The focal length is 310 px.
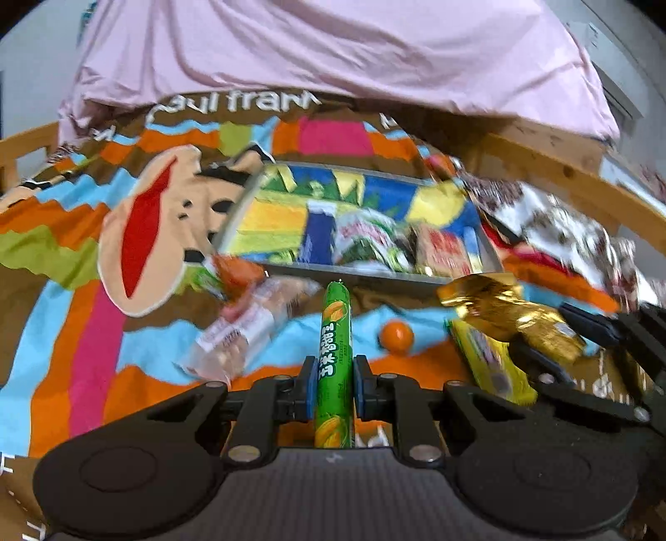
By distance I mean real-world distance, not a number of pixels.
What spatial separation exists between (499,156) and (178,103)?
75.4 cm

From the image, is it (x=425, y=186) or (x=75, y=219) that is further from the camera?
(x=425, y=186)

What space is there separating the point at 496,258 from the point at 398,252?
0.446 feet

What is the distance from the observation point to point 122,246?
32.2cm

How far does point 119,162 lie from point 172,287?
30.6 cm

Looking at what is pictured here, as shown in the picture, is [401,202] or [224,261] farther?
[401,202]

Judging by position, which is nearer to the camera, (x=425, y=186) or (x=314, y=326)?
(x=314, y=326)

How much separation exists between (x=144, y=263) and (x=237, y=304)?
0.527 feet

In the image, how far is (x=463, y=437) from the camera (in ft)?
0.232

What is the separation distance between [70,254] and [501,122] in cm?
90.4

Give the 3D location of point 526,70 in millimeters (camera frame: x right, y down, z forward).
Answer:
(479, -546, 509)

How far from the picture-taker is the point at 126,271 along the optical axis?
300mm

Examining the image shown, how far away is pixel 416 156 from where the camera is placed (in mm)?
574

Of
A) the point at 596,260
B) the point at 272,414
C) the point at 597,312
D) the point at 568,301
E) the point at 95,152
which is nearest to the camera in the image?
the point at 272,414

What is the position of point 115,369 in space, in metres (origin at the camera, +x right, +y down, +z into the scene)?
(-0.169, 0.062, 0.188)

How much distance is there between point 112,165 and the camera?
1.310ft

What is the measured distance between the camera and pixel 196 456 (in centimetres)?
5.4

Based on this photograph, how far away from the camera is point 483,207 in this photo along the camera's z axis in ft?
1.650

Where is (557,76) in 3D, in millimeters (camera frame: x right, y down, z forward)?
(580, -555, 494)

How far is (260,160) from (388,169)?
0.239m

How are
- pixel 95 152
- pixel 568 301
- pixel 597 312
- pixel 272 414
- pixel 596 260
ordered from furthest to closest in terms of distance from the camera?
pixel 95 152
pixel 596 260
pixel 568 301
pixel 597 312
pixel 272 414

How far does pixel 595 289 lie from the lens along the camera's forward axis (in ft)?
0.828

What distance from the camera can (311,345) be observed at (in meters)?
0.268
